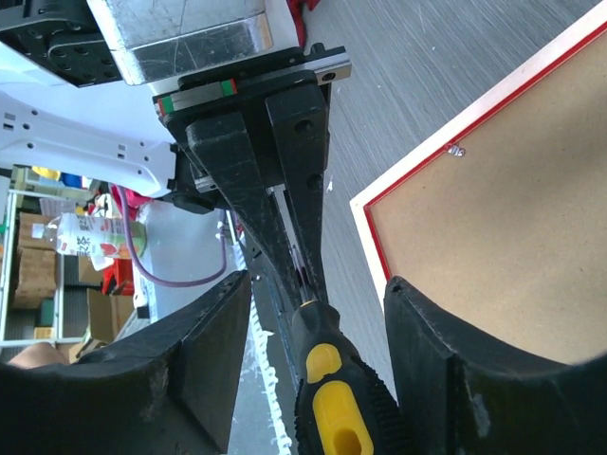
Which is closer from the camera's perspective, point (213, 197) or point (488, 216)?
point (488, 216)

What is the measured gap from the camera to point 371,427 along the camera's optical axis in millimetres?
96

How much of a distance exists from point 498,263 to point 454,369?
0.918 ft

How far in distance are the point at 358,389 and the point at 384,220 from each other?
0.322 m

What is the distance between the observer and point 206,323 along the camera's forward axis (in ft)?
0.315

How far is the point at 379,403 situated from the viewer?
0.333 feet

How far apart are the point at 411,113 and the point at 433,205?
0.107 m

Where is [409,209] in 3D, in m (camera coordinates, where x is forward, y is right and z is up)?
(0.392, 0.103, 0.018)

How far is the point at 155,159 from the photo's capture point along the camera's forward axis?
50.8 cm

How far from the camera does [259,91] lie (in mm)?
158

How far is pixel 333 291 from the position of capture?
47.5 cm

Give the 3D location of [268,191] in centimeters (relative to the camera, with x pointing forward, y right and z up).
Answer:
(19.1, -1.6, 1.6)

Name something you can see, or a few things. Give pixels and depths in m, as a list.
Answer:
- handle (336, 398): 0.102 m

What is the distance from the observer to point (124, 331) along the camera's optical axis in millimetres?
953

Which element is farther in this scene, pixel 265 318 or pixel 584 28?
pixel 265 318

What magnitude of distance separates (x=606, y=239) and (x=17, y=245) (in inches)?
160.76

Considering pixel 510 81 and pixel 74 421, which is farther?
pixel 510 81

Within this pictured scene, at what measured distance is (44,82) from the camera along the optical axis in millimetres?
264
